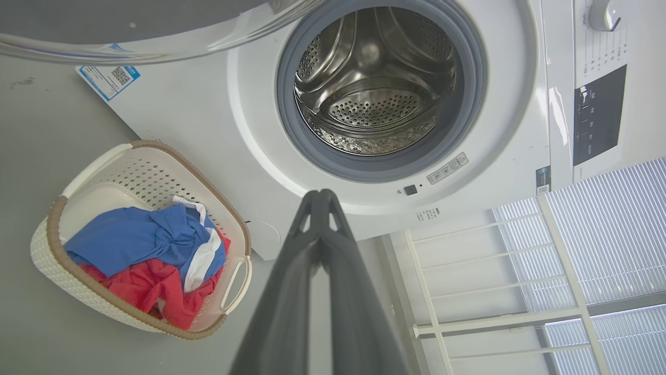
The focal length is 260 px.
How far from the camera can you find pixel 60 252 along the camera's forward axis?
262 millimetres

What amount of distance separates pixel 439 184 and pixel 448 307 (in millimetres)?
1736

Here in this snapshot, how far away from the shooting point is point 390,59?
0.716m

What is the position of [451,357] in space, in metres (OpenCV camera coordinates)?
(0.868, 1.263, 1.788)

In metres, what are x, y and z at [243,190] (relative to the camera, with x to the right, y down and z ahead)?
(-0.193, 0.021, 0.564)

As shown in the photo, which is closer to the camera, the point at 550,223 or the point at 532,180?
the point at 532,180

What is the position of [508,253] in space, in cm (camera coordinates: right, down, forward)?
(119.8, 49.0, 168.9)

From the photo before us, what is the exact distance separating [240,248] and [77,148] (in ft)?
1.111

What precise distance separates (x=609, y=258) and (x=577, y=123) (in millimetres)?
1764

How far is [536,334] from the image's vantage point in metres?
1.585

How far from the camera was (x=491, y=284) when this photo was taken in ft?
5.704

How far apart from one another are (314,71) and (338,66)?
7.5 centimetres

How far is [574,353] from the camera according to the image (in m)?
1.481

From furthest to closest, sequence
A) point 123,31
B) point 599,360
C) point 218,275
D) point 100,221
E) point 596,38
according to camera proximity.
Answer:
point 599,360
point 218,275
point 100,221
point 596,38
point 123,31

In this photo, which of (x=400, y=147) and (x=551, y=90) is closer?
(x=551, y=90)

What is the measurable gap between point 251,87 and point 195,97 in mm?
100

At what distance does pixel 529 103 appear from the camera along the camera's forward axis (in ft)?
1.273

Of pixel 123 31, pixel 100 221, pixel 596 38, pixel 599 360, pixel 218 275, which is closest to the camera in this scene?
pixel 123 31

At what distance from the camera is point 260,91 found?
0.442 metres

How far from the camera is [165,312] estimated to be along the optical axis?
0.383 m

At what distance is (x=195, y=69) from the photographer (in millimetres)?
409

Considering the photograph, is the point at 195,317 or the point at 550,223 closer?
the point at 195,317

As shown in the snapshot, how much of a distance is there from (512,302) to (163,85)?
7.174ft
